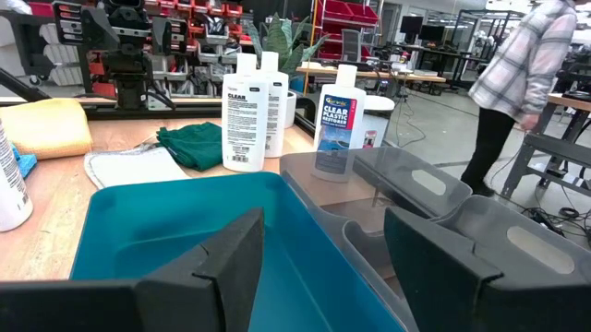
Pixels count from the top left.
Query: Lateral offset, tool tip to the carried bottle near (15,201), in cm? Roughly is fine.
Result: 30 to the left
Query: Sideways adjustment for the small white plastic bottle near (339,135), in cm? Roughly is fine.
Result: 5 to the right
Query: How far from the camera would you say the small white plastic bottle near (339,135) is, in cm? Roughly is fine. Digits only.
Result: 46
Query: With 10 centimetres more along my pointing direction, would I still be short of the carried bottle near (15,201)? Return a boolean.
Result: True
